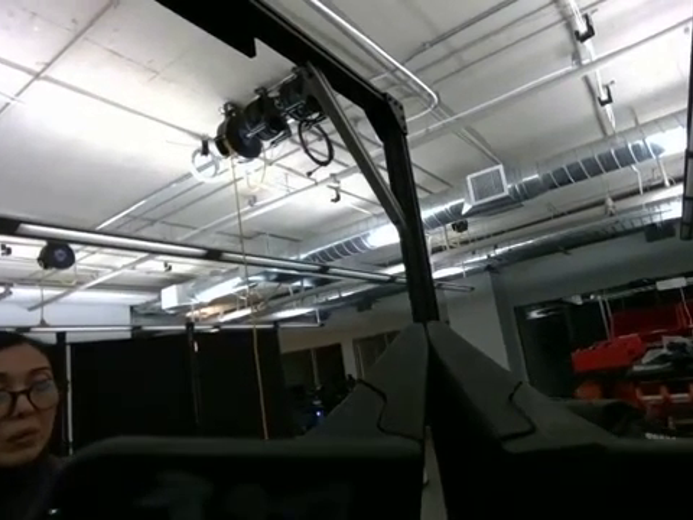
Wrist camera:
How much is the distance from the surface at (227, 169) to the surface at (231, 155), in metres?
0.40
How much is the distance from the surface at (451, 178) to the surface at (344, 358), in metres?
2.34
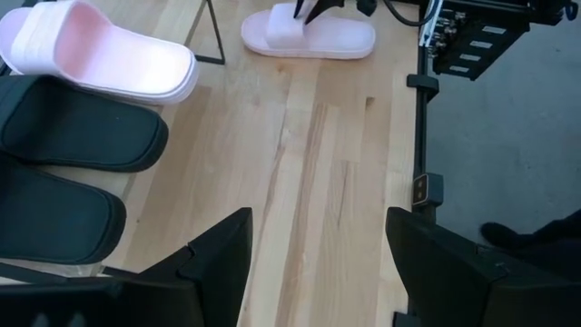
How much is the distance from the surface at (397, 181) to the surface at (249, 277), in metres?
0.28
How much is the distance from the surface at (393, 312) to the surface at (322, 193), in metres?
0.20
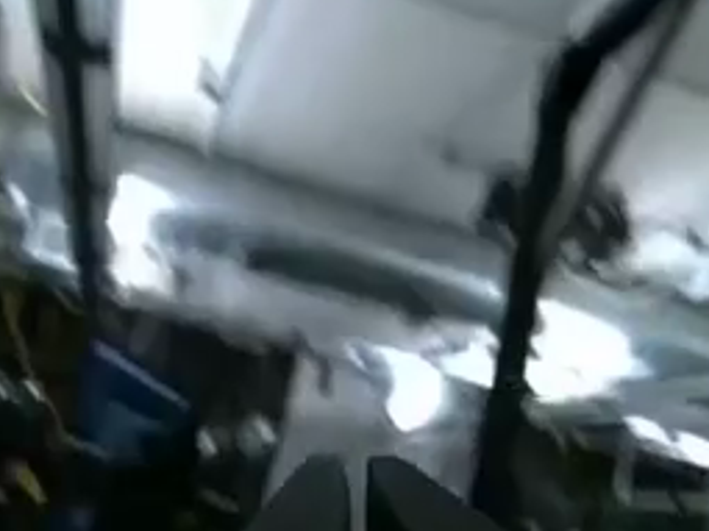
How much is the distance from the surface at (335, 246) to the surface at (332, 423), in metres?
1.13
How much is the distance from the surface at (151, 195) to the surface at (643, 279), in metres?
2.02
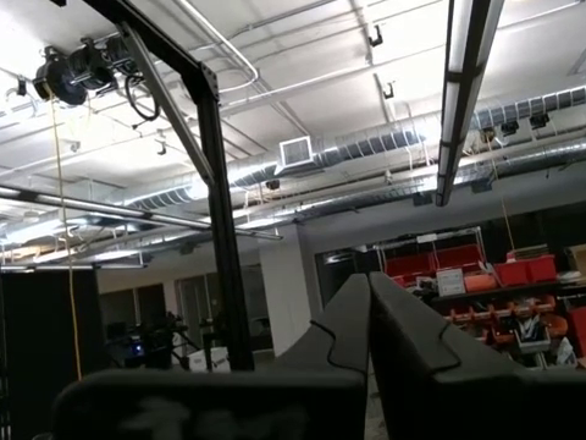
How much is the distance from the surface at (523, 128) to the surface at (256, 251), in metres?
3.67
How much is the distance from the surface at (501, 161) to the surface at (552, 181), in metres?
0.98
